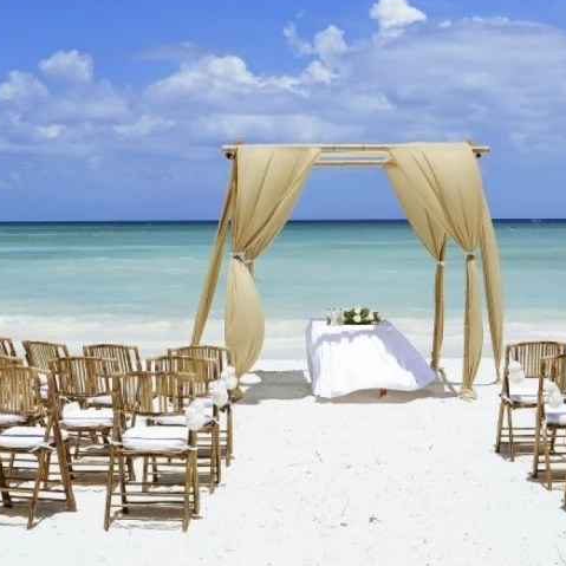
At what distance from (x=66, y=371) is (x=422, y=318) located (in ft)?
39.2

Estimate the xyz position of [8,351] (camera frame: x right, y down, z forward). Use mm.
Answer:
(-2255, 563, 7472)

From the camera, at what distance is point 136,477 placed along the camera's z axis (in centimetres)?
632

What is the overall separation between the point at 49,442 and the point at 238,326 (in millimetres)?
3607

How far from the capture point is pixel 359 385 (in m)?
8.49

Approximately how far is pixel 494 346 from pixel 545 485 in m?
3.34

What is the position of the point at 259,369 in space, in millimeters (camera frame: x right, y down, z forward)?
(-280, 1022, 10751)

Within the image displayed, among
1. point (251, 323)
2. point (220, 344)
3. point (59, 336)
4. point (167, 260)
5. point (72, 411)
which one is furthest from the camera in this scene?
point (167, 260)

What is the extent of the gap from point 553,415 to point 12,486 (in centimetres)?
357

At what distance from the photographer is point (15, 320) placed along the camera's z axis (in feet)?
58.9

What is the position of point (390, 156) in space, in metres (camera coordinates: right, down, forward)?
(1.10, -1.29, 9.24)

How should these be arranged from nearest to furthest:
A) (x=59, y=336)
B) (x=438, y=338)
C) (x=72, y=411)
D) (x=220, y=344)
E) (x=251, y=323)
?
(x=72, y=411) < (x=251, y=323) < (x=438, y=338) < (x=220, y=344) < (x=59, y=336)

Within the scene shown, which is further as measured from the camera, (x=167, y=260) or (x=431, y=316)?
(x=167, y=260)

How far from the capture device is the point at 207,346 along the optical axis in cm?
648

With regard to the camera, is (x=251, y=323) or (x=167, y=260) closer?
(x=251, y=323)

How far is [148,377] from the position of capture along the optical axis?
5.08 meters

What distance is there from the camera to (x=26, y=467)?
21.4ft

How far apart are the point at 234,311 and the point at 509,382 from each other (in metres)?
2.97

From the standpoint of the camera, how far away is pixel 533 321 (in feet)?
55.2

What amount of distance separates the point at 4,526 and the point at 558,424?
3.42 m

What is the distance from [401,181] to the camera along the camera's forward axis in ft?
33.4

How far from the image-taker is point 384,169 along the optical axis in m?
10.1
